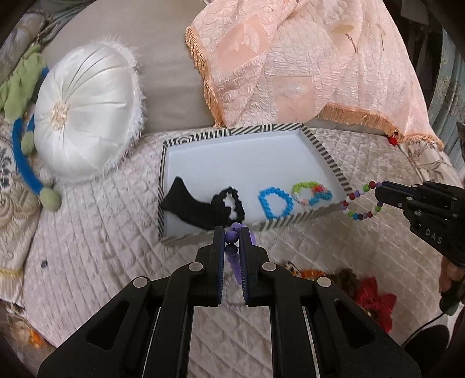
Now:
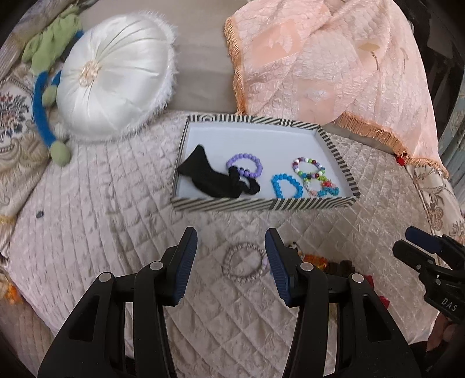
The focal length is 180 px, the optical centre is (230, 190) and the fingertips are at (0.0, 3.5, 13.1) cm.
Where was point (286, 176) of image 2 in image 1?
[274, 189]
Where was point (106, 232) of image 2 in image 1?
[107, 277]
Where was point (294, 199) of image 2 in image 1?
[285, 214]
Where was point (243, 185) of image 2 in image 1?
[229, 212]
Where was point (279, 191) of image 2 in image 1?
[268, 208]
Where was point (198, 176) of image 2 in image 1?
[182, 209]
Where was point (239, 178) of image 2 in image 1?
[224, 203]
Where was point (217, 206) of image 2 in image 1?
[205, 238]
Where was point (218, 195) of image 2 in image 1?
[205, 227]
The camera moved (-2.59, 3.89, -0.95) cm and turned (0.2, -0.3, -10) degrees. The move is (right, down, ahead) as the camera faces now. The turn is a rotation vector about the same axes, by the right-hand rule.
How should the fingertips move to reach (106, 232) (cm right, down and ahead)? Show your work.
In image 1: (107, 277)
Lens distortion: too large to triangulate
Depth by eye: about 22.5 cm
Right of the camera: about -19.2 cm
Down from the camera: about 6.5 cm
Offset = (right, down, depth) - fingertips = (-19.2, 6.5, 22.5) - (0.0, 3.5, 13.1) = (-19.2, 3.0, 9.4) cm
Between the fingers? no
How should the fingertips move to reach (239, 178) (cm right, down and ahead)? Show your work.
In image 1: (224, 203)
Lens distortion: small
Without the rotation = (224, 203) rotated by (-0.2, 0.3, 10) degrees = (223, 202)
Shift in y = 202 - 178 = 24 px
Pixels from centre = 202 - 190 = 12 px
Depth = (focal length * move down - pixels from centre * move ahead) / shift = (180 * 3.89 - 12 * (-0.95)) / 24 = (700.2 - (-11.4)) / 24 = 711.6 / 24 = 29.7 cm
Right of the camera = (x - centre x) * depth / focal length = (239 - 230) * 29.7 / 180 = 1.5 cm
Down from the camera = (y - centre y) * depth / focal length = (178 - 190) * 29.7 / 180 = -2.0 cm
Offset = (right, down, depth) - fingertips = (1.5, -2.0, 29.7) - (0.0, 3.5, 13.1) = (1.5, -5.5, 16.6) cm
Between the fingers? no
